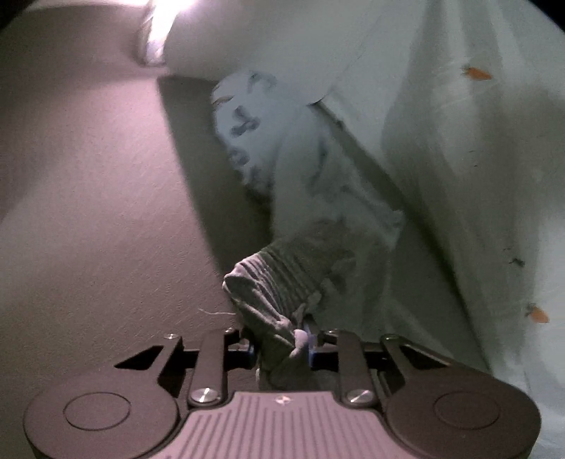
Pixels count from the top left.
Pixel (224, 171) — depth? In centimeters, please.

27.7 cm

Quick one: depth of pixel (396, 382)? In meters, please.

0.070 m

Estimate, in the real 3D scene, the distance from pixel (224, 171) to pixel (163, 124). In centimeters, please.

9.6 cm

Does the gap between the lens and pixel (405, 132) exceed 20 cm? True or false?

true

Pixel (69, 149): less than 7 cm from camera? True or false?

false

